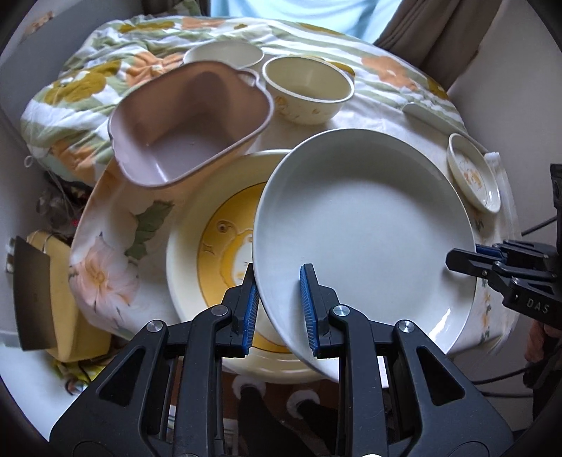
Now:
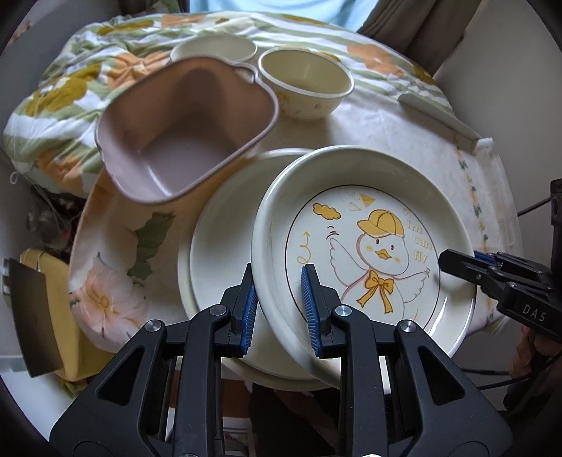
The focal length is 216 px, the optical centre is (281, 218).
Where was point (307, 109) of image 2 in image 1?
[305, 113]
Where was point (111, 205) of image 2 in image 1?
[117, 191]
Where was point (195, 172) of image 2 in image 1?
[196, 166]
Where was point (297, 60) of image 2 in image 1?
[301, 68]
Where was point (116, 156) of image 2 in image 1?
[125, 146]
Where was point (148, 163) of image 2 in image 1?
[155, 155]
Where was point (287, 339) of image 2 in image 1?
moved
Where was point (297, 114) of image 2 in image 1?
[296, 118]
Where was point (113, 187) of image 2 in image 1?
[119, 172]
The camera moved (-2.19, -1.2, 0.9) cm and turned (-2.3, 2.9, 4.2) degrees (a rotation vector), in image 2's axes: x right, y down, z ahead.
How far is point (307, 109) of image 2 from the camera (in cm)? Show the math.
Match in image 1: (305, 113)
Lens distortion: too large to triangulate
Depth by eye ≈ 22.4 cm
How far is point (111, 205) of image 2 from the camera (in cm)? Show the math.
Match in image 1: (117, 191)
Lens distortion: too large to triangulate
Depth by eye ≈ 18.1 cm
